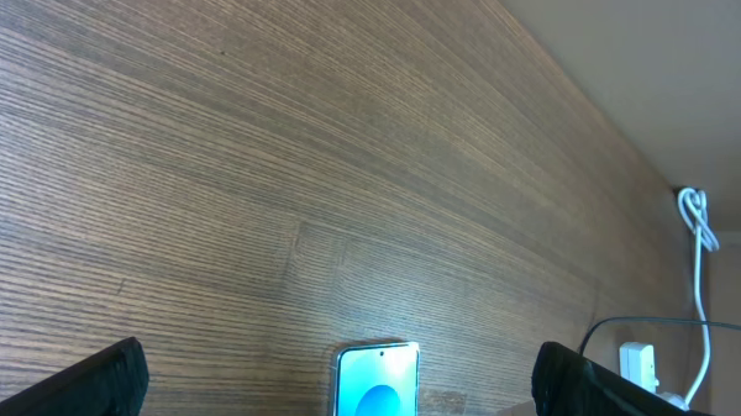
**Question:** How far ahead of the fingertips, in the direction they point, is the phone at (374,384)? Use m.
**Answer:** Close to 0.117 meters.

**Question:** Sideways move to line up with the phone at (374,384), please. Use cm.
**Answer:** That's 1.9 centimeters to the right.

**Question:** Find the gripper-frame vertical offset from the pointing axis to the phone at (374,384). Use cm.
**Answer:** Shift 13.9 centimeters down.

